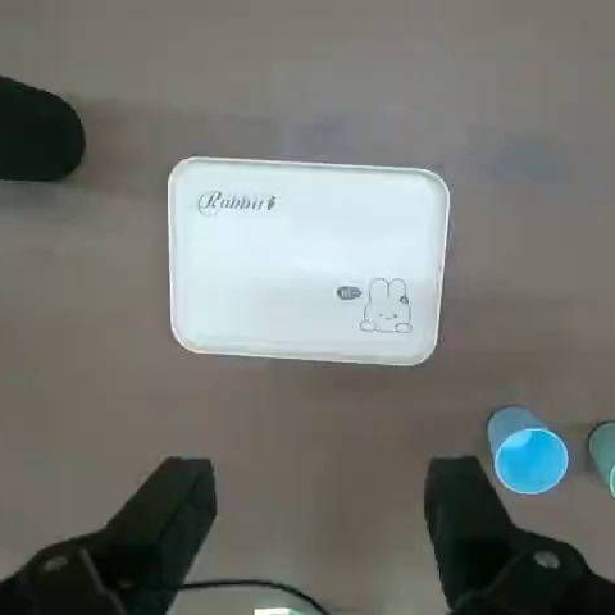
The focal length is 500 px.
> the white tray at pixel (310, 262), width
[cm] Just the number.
31.1
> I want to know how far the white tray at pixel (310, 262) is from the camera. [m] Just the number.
0.562
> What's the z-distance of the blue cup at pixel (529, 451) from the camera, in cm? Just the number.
57.7
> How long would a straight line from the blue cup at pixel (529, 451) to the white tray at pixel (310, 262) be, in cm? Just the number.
33.6
